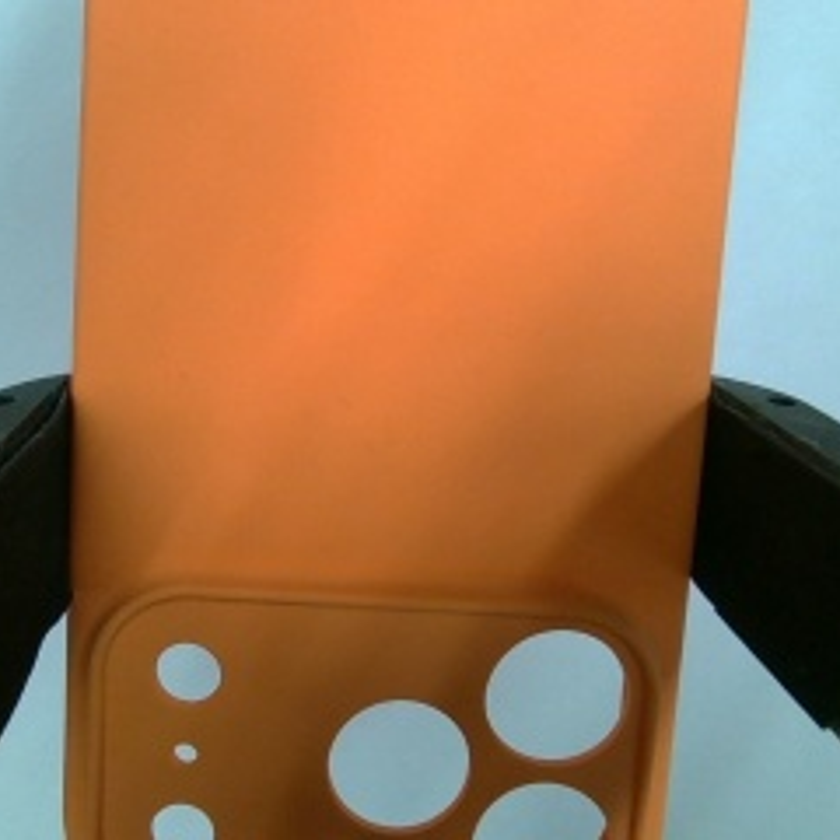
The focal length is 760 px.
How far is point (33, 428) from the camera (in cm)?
8.0
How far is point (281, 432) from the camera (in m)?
0.082
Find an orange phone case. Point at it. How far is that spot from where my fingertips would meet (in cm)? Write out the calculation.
Where the fingertips would meet: pixel (401, 463), depth: about 11.2 cm
Orange phone case: pixel (400, 197), depth: about 8.0 cm
Ahead = object depth - fingertip depth = 8.0 - 11.2 = -3.2 cm
Right of the fingertips: about -0.3 cm
Down from the fingertips: about -3.0 cm
Distance = sqrt(ahead^2 + right^2 + down^2) = sqrt((-3.2)^2 + (-0.3)^2 + (-3.0)^2) = 4.4 cm
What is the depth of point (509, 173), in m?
0.081
